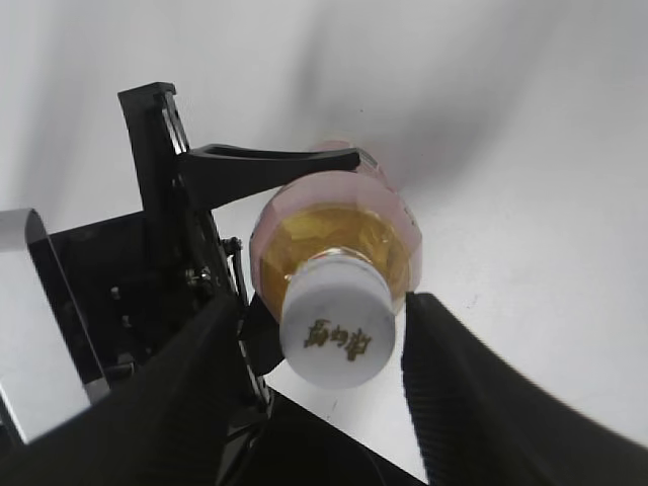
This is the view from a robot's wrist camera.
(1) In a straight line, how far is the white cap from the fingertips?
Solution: The gap is 0.4 inches.
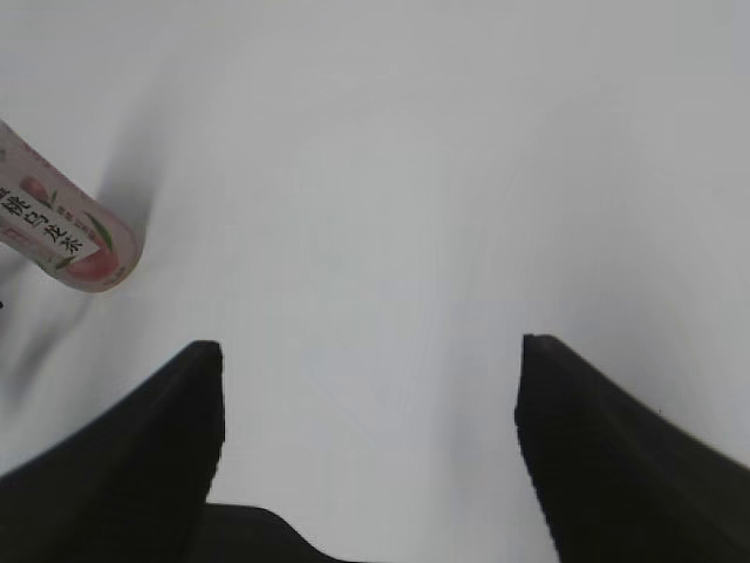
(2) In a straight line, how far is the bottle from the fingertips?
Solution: The gap is 13.1 inches.
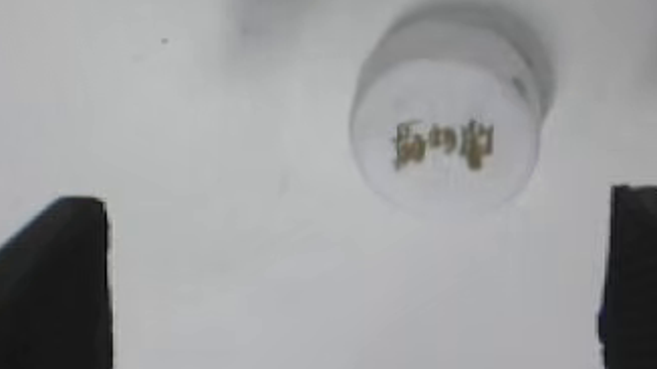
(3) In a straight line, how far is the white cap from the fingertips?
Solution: The gap is 1.2 inches.
